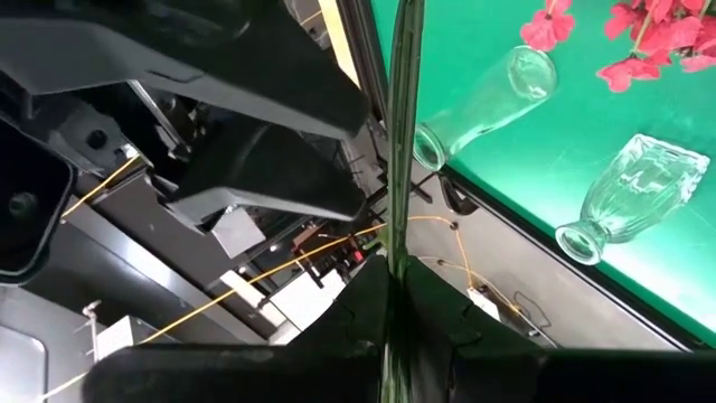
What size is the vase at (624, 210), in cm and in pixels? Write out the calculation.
Actual span ~ 12.0 cm
Edge pixels: (580, 262), (679, 146)
Span in the image = sqrt((679 - 580)**2 + (262 - 146)**2) = 153 px
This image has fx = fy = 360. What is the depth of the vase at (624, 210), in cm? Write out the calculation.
Distance = focal length * actual span / span in the image = 360 * 12.0 / 153 = 28.2 cm
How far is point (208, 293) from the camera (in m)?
3.92
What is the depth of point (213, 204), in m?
0.15
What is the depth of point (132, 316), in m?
3.61
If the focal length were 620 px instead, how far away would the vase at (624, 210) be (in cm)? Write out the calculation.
Distance = focal length * actual span / span in the image = 620 * 12.0 / 153 = 48.6 cm
